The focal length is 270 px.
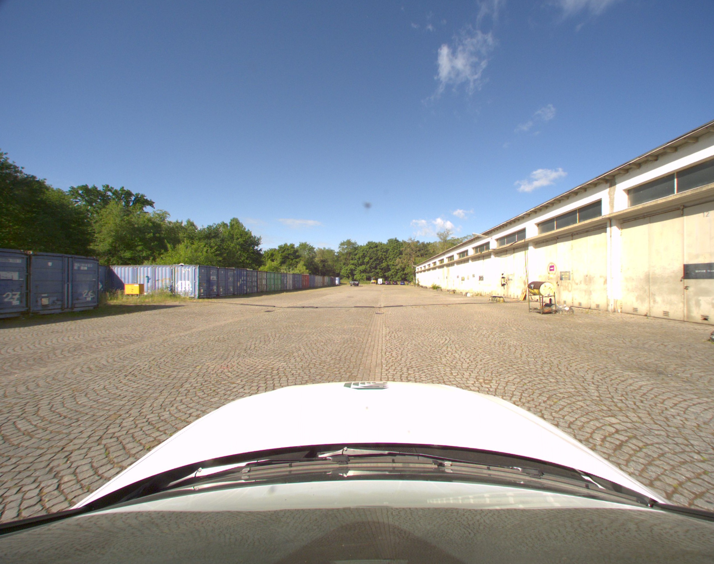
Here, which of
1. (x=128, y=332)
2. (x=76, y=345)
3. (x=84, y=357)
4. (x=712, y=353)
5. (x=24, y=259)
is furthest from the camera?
(x=24, y=259)

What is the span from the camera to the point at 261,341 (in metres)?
6.75

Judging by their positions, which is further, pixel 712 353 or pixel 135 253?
pixel 135 253

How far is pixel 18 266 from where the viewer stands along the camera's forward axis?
1009cm

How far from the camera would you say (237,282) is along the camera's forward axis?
2584 centimetres

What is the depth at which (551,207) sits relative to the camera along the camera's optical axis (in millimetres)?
14829

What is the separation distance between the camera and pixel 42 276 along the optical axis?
426 inches

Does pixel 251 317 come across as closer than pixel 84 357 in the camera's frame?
No

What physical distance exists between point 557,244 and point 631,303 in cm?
516

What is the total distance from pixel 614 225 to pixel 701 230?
291cm

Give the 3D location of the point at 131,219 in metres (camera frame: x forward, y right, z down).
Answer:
(37.93, -32.69, -8.47)

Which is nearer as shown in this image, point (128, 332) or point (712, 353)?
point (712, 353)

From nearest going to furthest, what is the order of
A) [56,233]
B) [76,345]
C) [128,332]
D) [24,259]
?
[76,345] → [128,332] → [24,259] → [56,233]

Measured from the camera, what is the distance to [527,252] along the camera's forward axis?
57.6 ft

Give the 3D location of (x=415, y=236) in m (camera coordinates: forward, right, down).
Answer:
(78.59, 15.74, -12.67)

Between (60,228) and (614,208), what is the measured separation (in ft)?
143

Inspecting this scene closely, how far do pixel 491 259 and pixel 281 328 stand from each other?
67.0 ft

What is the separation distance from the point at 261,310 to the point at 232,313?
192 centimetres

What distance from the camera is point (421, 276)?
6831 centimetres

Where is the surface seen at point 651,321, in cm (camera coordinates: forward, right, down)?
(862, 935, 130)

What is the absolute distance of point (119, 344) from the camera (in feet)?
22.1

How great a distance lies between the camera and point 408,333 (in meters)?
7.84

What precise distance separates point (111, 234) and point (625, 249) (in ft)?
168
